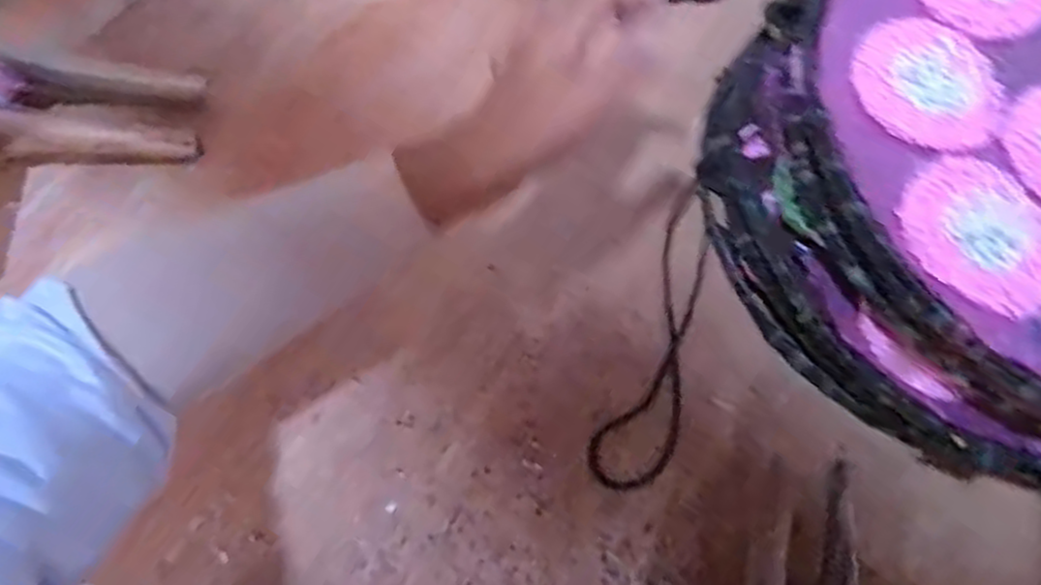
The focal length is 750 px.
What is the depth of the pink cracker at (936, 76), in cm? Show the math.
Edge pixels: (851, 86), (1003, 87)
Real span ≈ 8.1 cm
Span in pixels = √((1003 - 851)² + (87 - 86)²) = 152 px
Distance = focal length · real span / span in pixels = 750 · 8.1 / 152 = 40.0 cm
